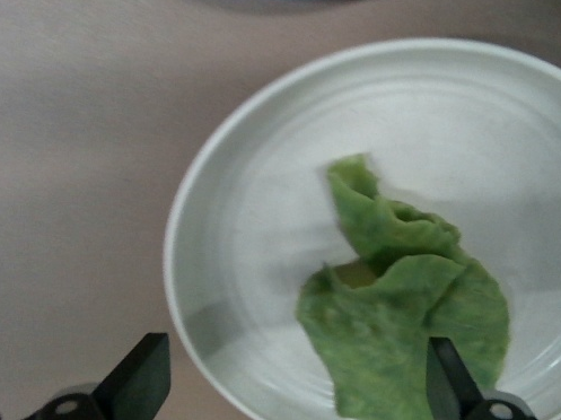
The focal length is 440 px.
[request] Locate the wrinkled green lettuce with one point.
[reply] (x=402, y=306)
[request] Left or right of the claw is the beige plate at (x=525, y=165)?
[reply] I'd say right.
